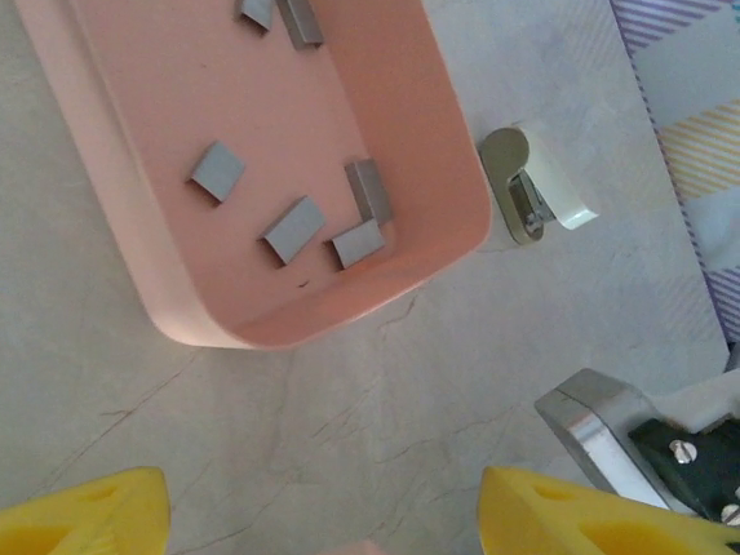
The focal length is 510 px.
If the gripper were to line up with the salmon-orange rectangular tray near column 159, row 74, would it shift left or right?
Looks like left.
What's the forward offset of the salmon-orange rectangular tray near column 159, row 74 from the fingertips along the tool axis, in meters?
That'd be 0.106 meters.
